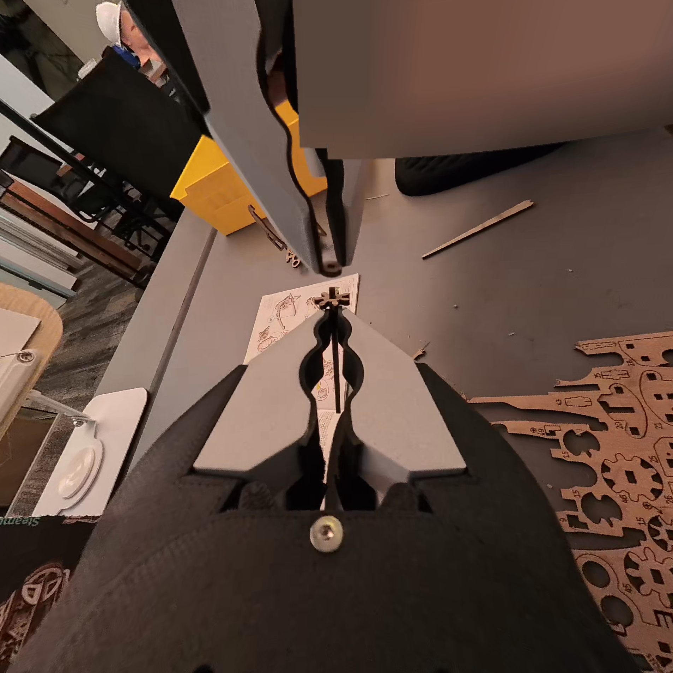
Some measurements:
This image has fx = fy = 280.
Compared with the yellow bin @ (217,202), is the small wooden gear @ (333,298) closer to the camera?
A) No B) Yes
B
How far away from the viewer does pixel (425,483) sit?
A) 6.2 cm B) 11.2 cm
A
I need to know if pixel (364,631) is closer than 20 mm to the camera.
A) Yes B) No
B
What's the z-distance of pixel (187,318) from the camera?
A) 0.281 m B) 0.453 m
B
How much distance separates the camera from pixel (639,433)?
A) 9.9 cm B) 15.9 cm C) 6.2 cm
B
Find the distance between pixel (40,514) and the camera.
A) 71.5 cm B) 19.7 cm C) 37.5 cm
C
